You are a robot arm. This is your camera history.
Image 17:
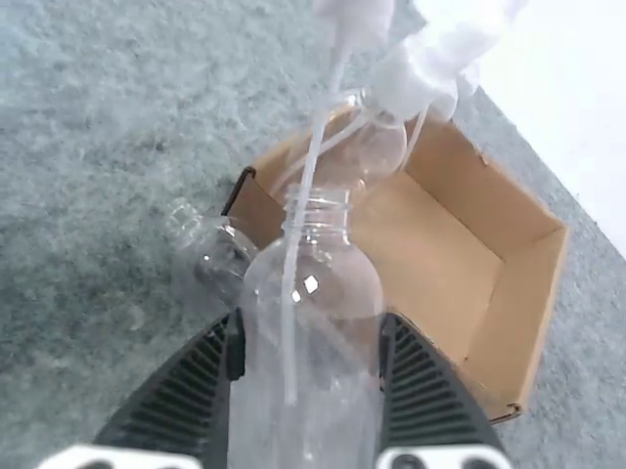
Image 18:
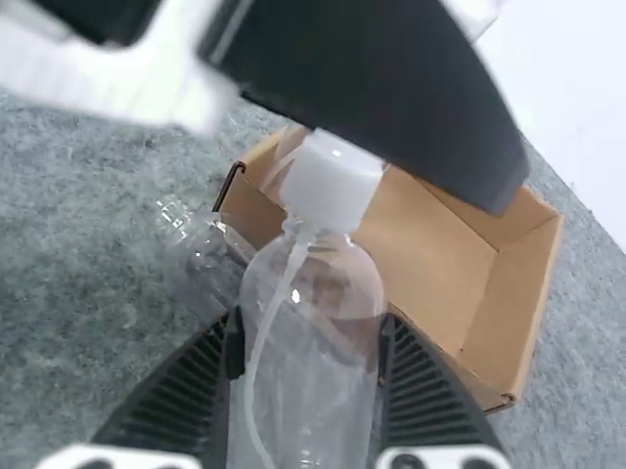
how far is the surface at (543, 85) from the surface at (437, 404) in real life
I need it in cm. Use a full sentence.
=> Measured point to point, the surface at (437, 404) and the surface at (543, 85) are 38.2 centimeters apart.
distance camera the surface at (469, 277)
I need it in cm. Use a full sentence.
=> The picture puts the surface at (469, 277) at a depth of 27.6 centimeters.
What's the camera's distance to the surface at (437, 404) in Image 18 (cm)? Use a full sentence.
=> The surface at (437, 404) in Image 18 is at a depth of 9.4 centimeters.
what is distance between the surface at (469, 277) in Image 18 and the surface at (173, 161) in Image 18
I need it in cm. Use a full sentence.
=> The straight-line distance between the surface at (469, 277) in Image 18 and the surface at (173, 161) in Image 18 is 18.9 centimeters.
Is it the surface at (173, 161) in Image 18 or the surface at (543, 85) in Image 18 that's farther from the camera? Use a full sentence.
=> Comparing the surface at (543, 85) in Image 18 and the surface at (173, 161) in Image 18, the more distant object is the surface at (543, 85) in Image 18.
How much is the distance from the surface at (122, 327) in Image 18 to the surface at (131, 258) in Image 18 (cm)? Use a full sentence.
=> The surface at (122, 327) in Image 18 and the surface at (131, 258) in Image 18 are 3.2 centimeters apart.
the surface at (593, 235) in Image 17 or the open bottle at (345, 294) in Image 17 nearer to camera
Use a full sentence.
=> The surface at (593, 235) in Image 17 and the open bottle at (345, 294) in Image 17 differ in depth, and the closer of them is the open bottle at (345, 294) in Image 17.
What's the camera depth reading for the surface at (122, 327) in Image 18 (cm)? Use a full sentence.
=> The camera depth at the surface at (122, 327) in Image 18 is 18.2 centimeters.
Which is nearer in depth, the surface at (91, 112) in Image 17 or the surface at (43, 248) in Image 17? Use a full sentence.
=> Between the surface at (91, 112) in Image 17 and the surface at (43, 248) in Image 17, the one more in the foreground is the surface at (43, 248) in Image 17.
